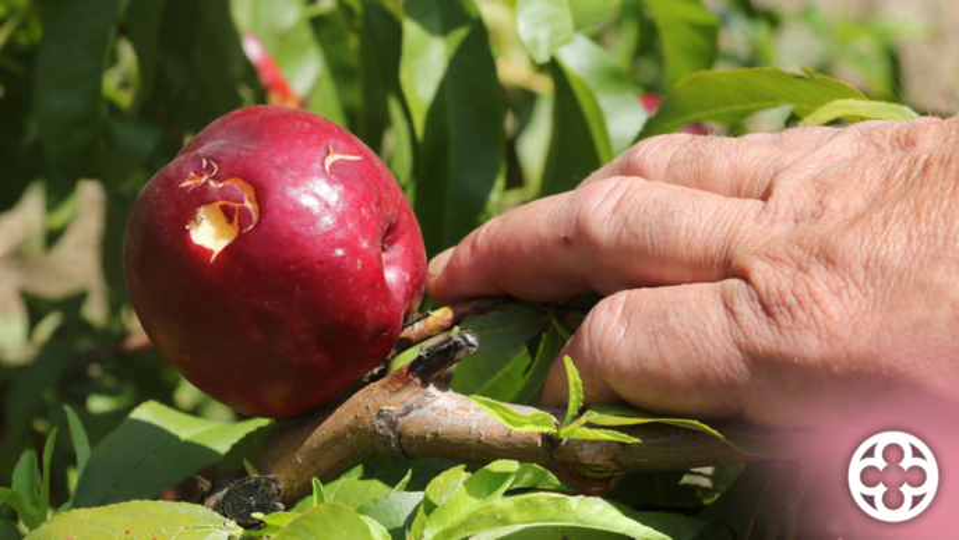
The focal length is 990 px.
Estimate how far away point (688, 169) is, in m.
0.206
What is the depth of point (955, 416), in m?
0.161
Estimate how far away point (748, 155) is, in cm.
20.2
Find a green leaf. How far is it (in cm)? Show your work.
Location: (743, 98)
Endpoints: (656, 109), (860, 92)
Apparent span = √((860 − 656)² + (109 − 92)²) = 205 px
True span ≈ 5.0 cm
Distance = focal length × true span ÷ apparent span = 990 × 5.0 ÷ 205 = 24.1 cm
